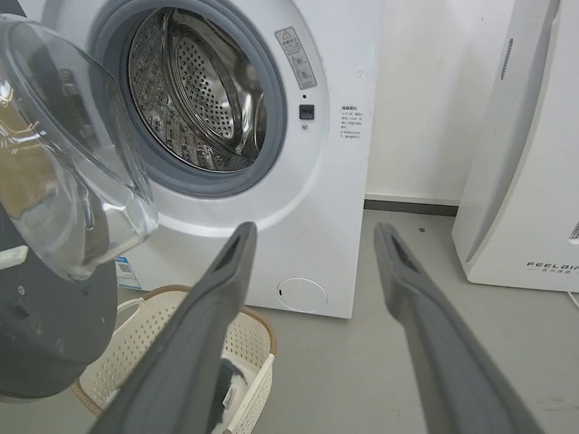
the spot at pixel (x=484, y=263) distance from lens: 0.699m
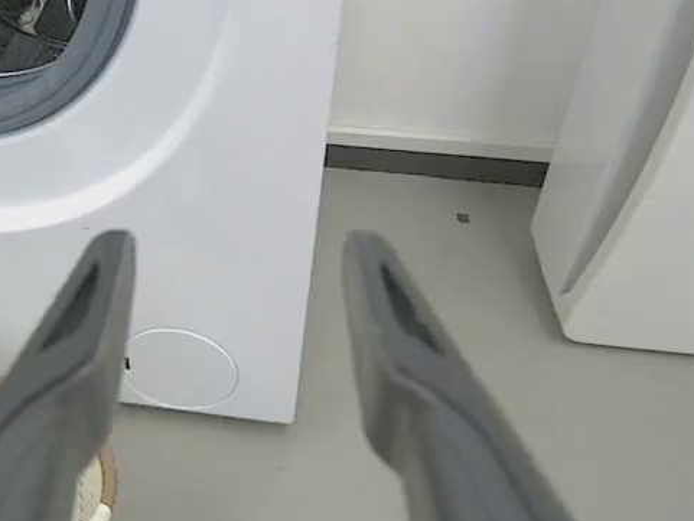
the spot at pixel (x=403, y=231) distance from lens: 1.016m
